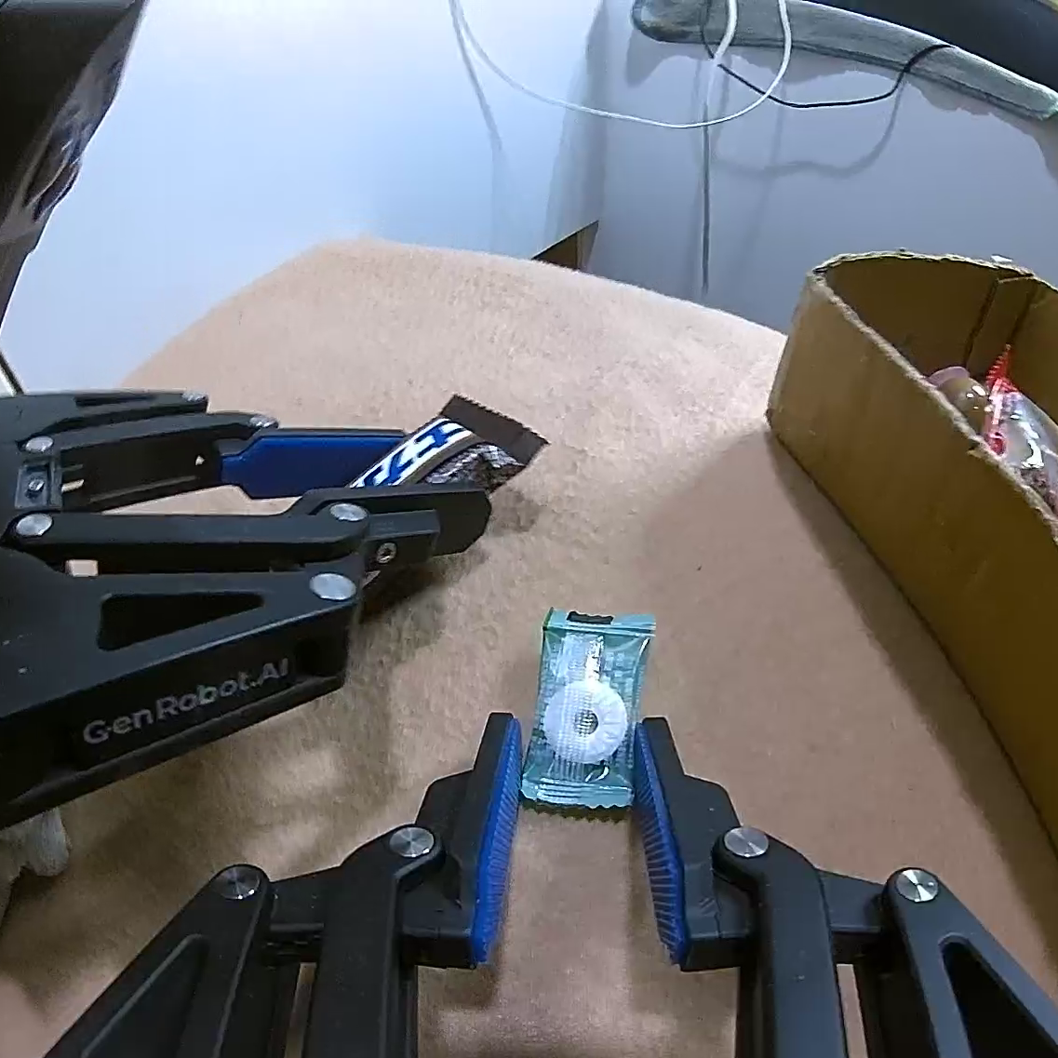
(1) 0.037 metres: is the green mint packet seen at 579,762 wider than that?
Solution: no
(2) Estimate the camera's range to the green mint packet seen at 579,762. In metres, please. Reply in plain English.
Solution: Measured from the camera, the green mint packet seen at 579,762 is 0.119 metres away.
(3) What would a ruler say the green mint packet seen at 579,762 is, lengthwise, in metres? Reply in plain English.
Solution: Physically, the green mint packet seen at 579,762 is about 0.044 metres in length.
